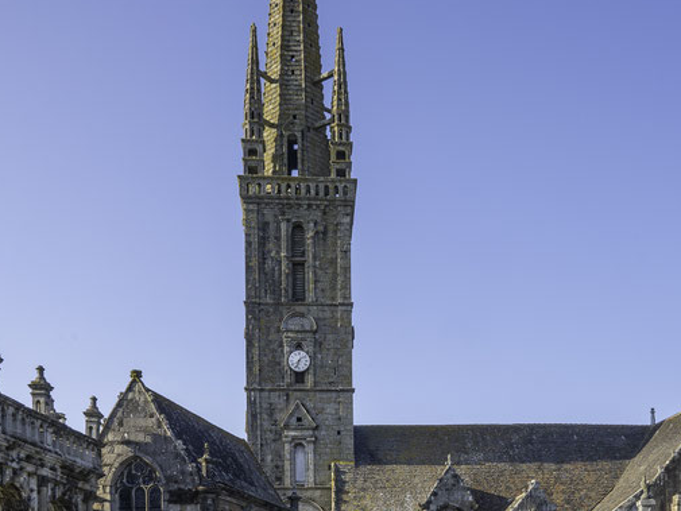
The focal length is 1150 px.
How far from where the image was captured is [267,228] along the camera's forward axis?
182 ft

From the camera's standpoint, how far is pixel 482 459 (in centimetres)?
5173

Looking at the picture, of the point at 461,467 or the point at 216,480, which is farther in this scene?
the point at 461,467

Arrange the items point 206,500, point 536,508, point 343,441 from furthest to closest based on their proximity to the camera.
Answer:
point 343,441 → point 536,508 → point 206,500

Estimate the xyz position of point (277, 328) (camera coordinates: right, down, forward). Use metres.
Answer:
(-2.98, 3.45, 54.60)

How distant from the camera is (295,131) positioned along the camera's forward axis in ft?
189

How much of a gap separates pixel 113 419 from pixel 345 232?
23110mm

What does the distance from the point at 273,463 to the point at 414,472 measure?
6.97m

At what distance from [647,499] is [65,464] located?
70.2 ft

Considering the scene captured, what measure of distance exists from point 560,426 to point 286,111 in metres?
20.6

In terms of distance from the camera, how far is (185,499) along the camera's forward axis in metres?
32.5

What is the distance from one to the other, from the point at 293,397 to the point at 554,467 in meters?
12.6

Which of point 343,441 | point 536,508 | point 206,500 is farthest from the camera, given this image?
point 343,441

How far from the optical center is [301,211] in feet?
182

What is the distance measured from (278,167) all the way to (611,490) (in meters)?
22.2

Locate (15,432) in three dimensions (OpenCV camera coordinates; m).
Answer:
(-7.15, 3.90, 25.77)

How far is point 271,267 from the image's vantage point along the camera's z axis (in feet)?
181

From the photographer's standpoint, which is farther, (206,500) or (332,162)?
(332,162)

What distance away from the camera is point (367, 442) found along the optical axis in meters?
54.1

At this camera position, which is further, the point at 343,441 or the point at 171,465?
the point at 343,441

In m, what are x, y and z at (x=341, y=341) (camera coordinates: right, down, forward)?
(0.08, 4.10, 54.49)

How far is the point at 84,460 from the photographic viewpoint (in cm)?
3097

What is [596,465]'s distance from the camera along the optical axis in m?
50.2
